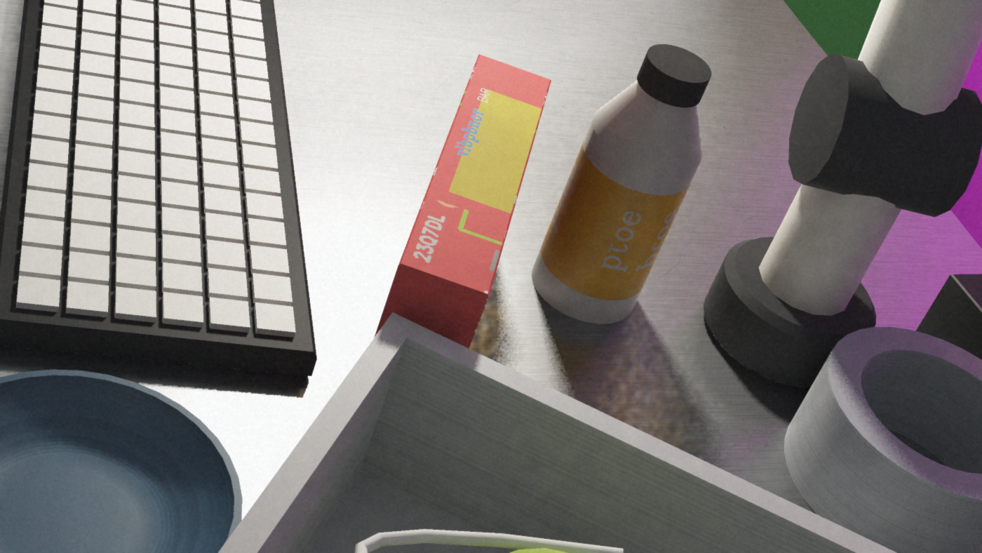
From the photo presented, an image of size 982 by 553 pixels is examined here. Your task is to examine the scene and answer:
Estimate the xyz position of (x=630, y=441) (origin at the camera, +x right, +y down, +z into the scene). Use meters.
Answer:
(0.050, 0.059, 0.562)

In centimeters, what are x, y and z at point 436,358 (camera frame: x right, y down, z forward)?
(-2.0, 3.0, 57.0)

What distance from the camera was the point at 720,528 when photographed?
0.567 m

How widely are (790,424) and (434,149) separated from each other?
0.234 meters

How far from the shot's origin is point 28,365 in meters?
0.608

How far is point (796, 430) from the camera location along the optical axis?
2.285 ft

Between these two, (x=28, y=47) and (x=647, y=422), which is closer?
(x=647, y=422)

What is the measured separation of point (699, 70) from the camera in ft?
2.231

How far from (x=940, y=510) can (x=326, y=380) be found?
0.855 ft

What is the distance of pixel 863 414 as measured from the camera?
0.662 metres

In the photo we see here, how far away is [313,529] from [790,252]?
0.280m

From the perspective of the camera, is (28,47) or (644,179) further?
(28,47)

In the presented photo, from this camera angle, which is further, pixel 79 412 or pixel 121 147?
pixel 121 147

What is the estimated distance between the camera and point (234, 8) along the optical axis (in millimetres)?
828

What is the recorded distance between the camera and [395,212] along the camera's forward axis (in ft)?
2.487

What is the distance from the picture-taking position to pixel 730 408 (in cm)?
71.7
